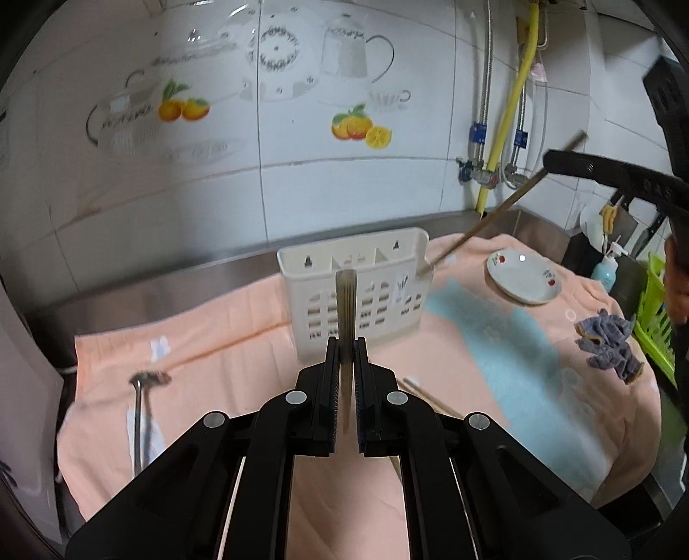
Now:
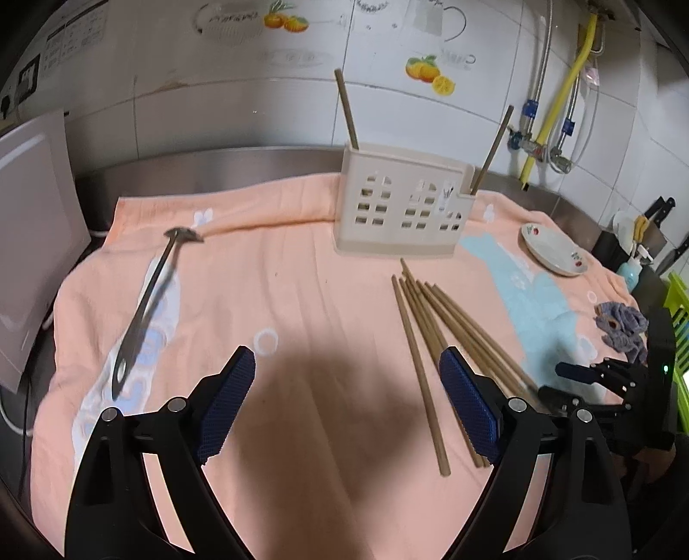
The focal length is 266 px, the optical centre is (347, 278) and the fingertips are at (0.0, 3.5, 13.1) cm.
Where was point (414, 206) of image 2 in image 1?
[369, 308]
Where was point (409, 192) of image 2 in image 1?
[360, 299]
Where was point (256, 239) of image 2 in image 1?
[216, 365]
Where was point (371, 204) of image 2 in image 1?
[322, 320]
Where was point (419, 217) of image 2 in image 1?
[376, 315]
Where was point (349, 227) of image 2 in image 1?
[305, 343]
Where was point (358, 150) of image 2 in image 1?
[294, 276]
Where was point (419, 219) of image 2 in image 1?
[376, 316]
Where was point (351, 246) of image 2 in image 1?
[312, 357]
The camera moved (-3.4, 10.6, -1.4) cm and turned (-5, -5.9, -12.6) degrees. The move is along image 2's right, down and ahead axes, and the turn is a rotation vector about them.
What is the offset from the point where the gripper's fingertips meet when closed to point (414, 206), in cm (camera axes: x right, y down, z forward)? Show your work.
Same point in image 1: (369, 308)
Lens distortion: small
With the camera's turn undone = (369, 308) rotated by (5, 5.9, 12.6) degrees = (392, 292)
Disparity in y = 292 - 206 = 86 px
Pixels from centre = 292 - 278 = 14 px
Depth = (focal length × move down - pixels from centre × move ahead) / disparity = (266 × 10.6 - 14 × (-1.4)) / 86 = (2819.6 - (-19.6)) / 86 = 2839.2 / 86 = 33.0 cm
Right of the camera ≈ 8.8 cm
Down from the camera ≈ -9.4 cm
Offset = (right, down, depth) - fingertips = (8.8, -9.4, 33.0) - (0.0, 3.5, 13.1) = (8.8, -12.9, 19.9) cm
Would the fingertips close on that exact spot? no
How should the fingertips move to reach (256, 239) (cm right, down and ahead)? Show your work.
Same point in image 1: (216, 365)
Lens distortion: too large to triangulate
Depth ≈ 34.8 cm
Right of the camera ≈ -12.5 cm
Down from the camera ≈ -5.4 cm
Offset = (right, down, depth) - fingertips = (-12.5, -5.4, 34.8) - (0.0, 3.5, 13.1) = (-12.5, -8.9, 21.7) cm
Would the fingertips close on that exact spot? no
